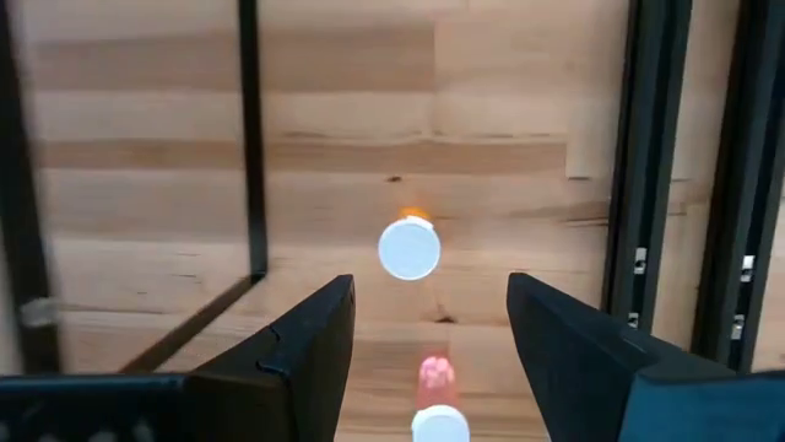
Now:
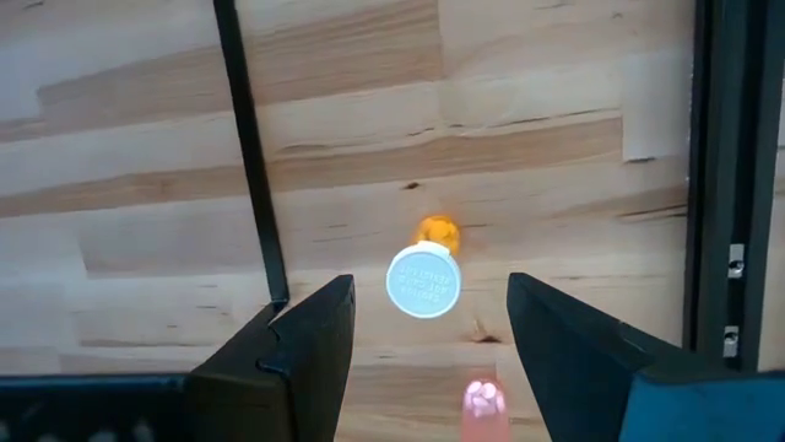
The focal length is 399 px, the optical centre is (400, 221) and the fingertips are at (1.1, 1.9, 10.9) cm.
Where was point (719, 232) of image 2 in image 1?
[629, 239]
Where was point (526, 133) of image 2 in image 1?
[494, 146]
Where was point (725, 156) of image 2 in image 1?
[637, 181]
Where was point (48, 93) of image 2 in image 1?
[49, 50]
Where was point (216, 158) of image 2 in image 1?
[217, 134]
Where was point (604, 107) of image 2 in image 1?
[555, 133]
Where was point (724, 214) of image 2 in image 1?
[633, 226]
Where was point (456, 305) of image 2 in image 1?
[419, 287]
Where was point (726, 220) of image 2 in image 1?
[635, 230]
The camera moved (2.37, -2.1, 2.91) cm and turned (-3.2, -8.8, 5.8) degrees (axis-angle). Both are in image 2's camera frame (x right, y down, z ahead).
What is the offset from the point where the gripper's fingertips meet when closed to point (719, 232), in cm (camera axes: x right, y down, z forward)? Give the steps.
Match in image 1: (629, 239)
Lens distortion: small
Corrected for the turn = (629, 239) rotated by (3.2, 8.8, -5.8) degrees = (719, 188)
Shift in y = 188 - 232 = -44 px
Pixels from centre = 188 - 221 = -33 px
Depth = (focal length × move down - pixels from centre × move ahead) / shift = (399 × (-2.1) - (-33) × 2.91) / (-44) = (-837.9 - (-96.03)) / (-44) = -741.87 / (-44) = 16.9 cm
Right of the camera ≈ 13.7 cm
Down from the camera ≈ 0.5 cm
Offset = (right, down, depth) - fingertips = (13.7, 0.5, 16.9) - (1.1, 1.9, 10.9) = (12.6, -1.4, 6.0) cm
Would the fingertips close on that exact spot? no
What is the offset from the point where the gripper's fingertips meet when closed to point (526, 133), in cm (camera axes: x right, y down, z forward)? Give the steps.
Match in image 1: (494, 146)
Lens distortion: small
Corrected for the turn = (494, 146) rotated by (3.2, 8.8, -5.8) degrees = (553, 105)
Shift in y = 105 - 133 = -28 px
Pixels from centre = 105 - 221 = -116 px
Depth = (focal length × move down - pixels from centre × move ahead) / shift = (399 × (-2.1) - (-116) × 2.91) / (-28) = (-837.9 - (-337.56)) / (-28) = -500.34 / (-28) = 17.9 cm
Right of the camera = (x - centre x) × depth / focal length = (526 - 400) × 17.9 / 399 = 5.7 cm
Down from the camera = (y - centre y) × depth / focal length = (133 - 221) × 17.9 / 399 = -3.9 cm
Offset = (right, down, depth) - fingertips = (5.7, -3.9, 17.9) - (1.1, 1.9, 10.9) = (4.6, -5.8, 7.0) cm
Would the fingertips close on that exact spot? no
